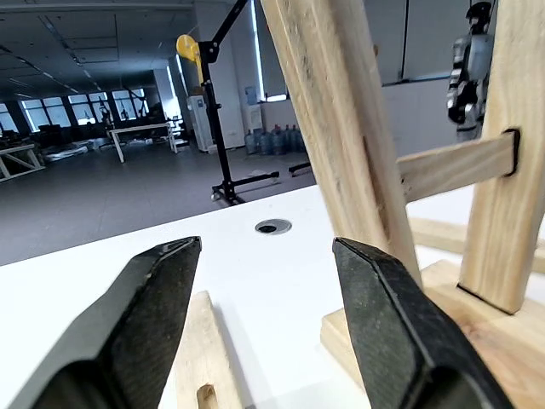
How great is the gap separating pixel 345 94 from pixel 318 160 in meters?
0.037

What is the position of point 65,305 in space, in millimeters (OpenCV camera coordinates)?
(-229, 91, 286)

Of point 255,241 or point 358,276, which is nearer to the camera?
point 358,276

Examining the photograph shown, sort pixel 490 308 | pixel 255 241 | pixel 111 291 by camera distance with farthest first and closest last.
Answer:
pixel 255 241 → pixel 490 308 → pixel 111 291

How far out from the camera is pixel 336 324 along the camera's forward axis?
19.1 cm

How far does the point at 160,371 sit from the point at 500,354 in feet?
0.674

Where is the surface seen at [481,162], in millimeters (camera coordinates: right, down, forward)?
(120, -35, 148)

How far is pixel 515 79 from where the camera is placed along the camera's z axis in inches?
5.83

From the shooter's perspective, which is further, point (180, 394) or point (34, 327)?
point (34, 327)

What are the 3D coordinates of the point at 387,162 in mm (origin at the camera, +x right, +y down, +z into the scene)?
(50, -27, 113)

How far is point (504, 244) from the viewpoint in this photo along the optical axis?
6.91 inches

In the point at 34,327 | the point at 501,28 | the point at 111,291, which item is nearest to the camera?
the point at 111,291

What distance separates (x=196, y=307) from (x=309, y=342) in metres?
0.101

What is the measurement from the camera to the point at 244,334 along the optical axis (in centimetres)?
22.4

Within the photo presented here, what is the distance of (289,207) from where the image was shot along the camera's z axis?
470 mm

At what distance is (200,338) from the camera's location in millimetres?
195

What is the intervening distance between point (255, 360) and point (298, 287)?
9.0cm

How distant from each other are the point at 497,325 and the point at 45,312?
41.8cm

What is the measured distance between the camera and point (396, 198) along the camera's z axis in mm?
120

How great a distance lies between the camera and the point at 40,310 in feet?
0.927

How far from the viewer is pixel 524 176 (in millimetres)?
156

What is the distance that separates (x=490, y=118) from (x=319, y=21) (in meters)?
0.138

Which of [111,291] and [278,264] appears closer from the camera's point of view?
[111,291]
